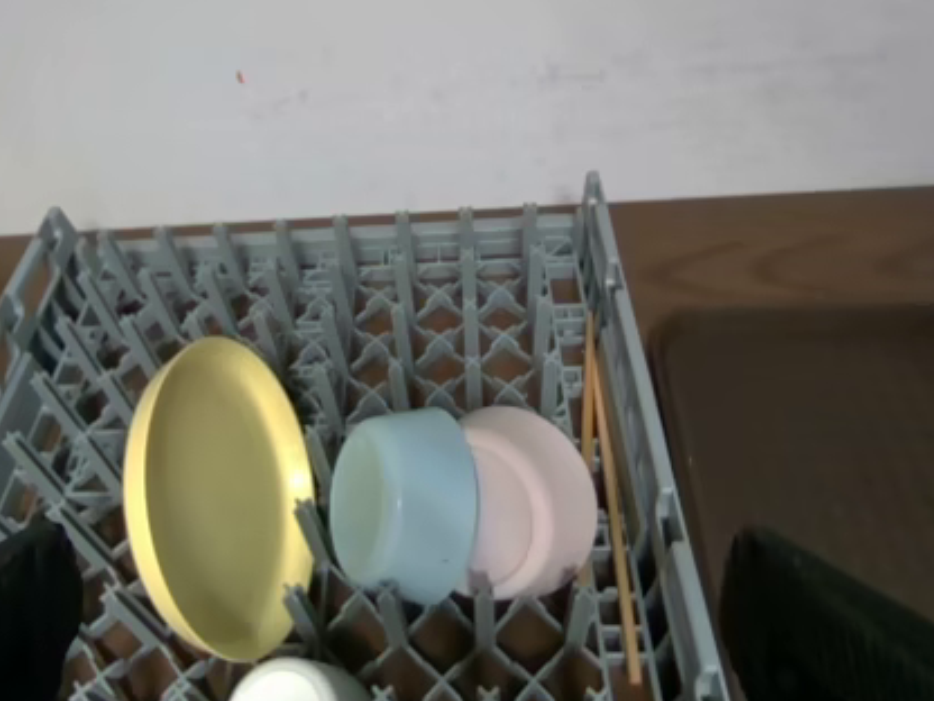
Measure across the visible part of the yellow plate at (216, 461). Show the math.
Physical span ≈ 17.6 cm
Opposite edges: (218, 338), (218, 654)
Span in pixels = 654 - 338 = 316 px
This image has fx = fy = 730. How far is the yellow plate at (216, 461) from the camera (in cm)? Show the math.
Depth = focal length * physical span / span in pixels = 730 * 17.6 / 316 = 40.7 cm
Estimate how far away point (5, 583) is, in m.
0.082
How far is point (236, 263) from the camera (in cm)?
68.6
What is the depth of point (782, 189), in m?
0.706
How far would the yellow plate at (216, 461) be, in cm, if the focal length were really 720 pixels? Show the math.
Depth = focal length * physical span / span in pixels = 720 * 17.6 / 316 = 40.1 cm
